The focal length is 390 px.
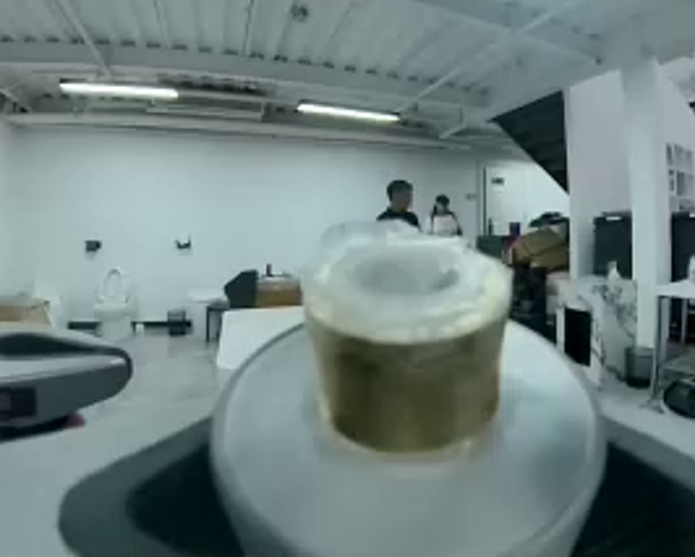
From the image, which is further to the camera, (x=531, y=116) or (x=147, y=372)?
(x=531, y=116)

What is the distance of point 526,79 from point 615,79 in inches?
37.22

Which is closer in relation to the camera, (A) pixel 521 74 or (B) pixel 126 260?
(A) pixel 521 74

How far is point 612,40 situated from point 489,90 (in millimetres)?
1631

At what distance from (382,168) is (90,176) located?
3680mm

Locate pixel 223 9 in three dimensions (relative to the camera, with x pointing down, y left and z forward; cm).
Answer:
(-192.7, 99.0, 249.0)

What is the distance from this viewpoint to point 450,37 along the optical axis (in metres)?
2.785

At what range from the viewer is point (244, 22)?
2690 millimetres

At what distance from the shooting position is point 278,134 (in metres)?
4.564

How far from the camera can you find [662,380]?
221.1 centimetres

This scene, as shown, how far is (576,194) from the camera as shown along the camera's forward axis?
10.507 ft

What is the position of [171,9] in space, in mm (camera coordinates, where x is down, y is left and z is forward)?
(-1919, 1393, 2458)

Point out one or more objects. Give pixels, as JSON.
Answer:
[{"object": "bottle", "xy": [411, 458]}]

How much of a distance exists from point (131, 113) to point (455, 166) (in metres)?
4.308

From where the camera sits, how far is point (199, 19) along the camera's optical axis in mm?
2634

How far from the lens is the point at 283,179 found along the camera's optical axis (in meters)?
4.901

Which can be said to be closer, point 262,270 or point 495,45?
point 495,45

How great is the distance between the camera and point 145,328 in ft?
15.238
